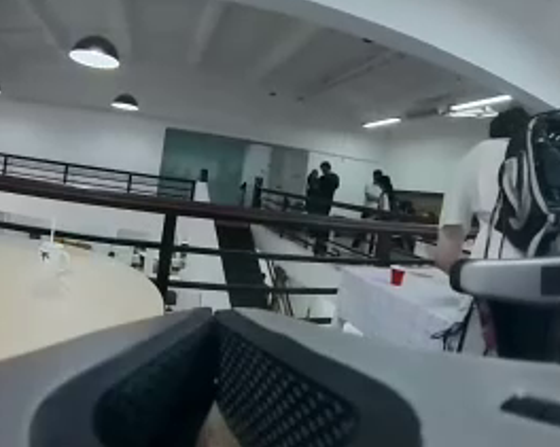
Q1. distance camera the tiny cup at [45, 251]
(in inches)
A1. The tiny cup at [45, 251] is at a depth of 31.4 inches.

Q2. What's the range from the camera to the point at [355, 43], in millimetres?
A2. The point at [355, 43] has a depth from the camera of 4725 millimetres.

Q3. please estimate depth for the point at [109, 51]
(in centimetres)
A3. Measured from the camera, the point at [109, 51] is 245.8 centimetres away.

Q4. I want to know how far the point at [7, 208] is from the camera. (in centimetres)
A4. The camera sees the point at [7, 208] at a depth of 552.3 centimetres.

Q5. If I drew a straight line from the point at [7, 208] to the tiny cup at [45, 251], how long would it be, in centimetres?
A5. From the point at [7, 208] to the tiny cup at [45, 251] it is 706.8 centimetres.

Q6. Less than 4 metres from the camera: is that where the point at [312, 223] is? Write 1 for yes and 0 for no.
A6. 1

